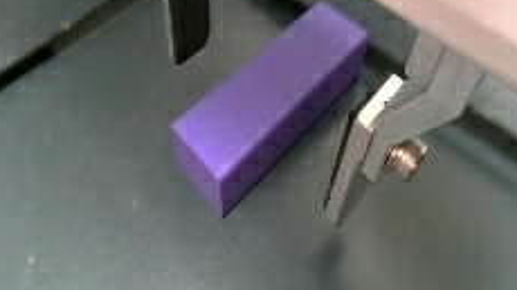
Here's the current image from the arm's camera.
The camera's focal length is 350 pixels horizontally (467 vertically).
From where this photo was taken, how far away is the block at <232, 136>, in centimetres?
Depth: 14.5 cm.
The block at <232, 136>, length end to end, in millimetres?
Maybe 103 mm.
